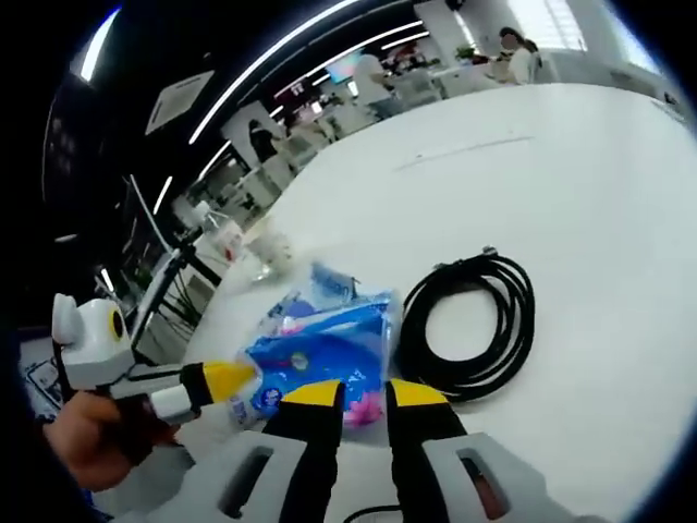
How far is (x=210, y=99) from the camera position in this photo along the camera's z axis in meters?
2.639

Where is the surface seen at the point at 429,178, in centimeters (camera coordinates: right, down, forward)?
(11.3, -14.8, 33.3)

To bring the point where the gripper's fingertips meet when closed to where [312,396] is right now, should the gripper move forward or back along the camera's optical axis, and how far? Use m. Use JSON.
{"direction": "back", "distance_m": 0.047}

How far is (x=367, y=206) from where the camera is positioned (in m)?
0.370

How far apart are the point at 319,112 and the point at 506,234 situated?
3652 millimetres

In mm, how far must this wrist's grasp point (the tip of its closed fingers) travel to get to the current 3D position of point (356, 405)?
34

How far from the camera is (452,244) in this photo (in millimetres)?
225

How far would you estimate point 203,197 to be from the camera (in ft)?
13.149

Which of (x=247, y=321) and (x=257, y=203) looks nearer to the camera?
(x=247, y=321)

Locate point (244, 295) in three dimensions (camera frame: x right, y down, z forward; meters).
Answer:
(-0.216, 0.046, 0.398)

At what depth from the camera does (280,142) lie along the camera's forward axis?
2.676 metres

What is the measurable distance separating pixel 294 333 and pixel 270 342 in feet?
0.082

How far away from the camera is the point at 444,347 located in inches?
6.40

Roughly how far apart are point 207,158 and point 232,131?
0.798 m

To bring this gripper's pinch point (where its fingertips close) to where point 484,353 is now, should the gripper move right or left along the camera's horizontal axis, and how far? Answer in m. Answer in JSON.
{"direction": "right", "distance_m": 0.076}

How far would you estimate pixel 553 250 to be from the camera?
15.3 cm

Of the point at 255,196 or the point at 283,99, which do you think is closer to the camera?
the point at 283,99

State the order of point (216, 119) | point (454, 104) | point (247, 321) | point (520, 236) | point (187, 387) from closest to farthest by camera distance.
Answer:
1. point (187, 387)
2. point (520, 236)
3. point (247, 321)
4. point (454, 104)
5. point (216, 119)

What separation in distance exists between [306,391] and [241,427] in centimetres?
20.8

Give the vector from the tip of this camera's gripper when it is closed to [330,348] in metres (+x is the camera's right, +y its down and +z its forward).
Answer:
(-0.031, -0.001, 0.031)

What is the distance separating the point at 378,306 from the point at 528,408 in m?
0.129

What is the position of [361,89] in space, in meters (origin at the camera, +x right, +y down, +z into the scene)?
(0.028, -2.043, 2.004)

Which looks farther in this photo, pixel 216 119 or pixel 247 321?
pixel 216 119

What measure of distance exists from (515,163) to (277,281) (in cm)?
41.5

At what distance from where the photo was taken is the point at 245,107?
11.052 feet

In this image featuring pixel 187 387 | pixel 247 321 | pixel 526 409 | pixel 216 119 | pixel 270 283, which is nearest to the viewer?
pixel 526 409

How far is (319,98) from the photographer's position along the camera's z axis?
277.1 cm
